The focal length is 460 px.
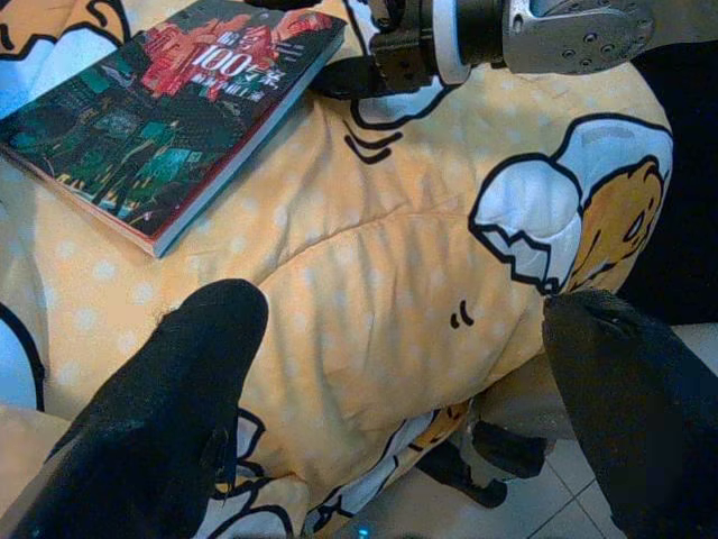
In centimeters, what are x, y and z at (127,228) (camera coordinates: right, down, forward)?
(-13.6, -2.4, 25.8)

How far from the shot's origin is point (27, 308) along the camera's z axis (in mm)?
234

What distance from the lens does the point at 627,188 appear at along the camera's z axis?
1.322 feet

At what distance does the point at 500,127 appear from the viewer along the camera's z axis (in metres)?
0.355

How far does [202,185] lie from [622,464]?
0.839 ft

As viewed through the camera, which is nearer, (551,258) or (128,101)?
(128,101)

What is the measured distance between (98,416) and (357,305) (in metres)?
0.235

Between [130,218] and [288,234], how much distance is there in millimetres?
90

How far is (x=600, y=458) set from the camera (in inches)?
3.10

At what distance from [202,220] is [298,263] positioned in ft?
0.209

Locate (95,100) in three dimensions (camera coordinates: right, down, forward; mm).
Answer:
(-182, -115, 304)

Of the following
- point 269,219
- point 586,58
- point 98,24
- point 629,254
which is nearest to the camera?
point 586,58

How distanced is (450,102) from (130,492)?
1.142 ft

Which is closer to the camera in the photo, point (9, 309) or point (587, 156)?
point (9, 309)

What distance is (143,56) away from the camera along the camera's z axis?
327 millimetres

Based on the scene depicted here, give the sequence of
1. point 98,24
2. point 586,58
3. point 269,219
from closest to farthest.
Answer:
1. point 586,58
2. point 269,219
3. point 98,24

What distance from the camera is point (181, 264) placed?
26.3 cm

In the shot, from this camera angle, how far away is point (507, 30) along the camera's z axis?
0.227 meters

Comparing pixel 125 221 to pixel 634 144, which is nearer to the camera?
pixel 125 221

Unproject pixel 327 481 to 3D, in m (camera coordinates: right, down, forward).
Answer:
(-0.031, 0.167, 0.362)

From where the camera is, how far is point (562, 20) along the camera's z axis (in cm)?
21.2

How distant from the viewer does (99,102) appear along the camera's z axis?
30.3 centimetres
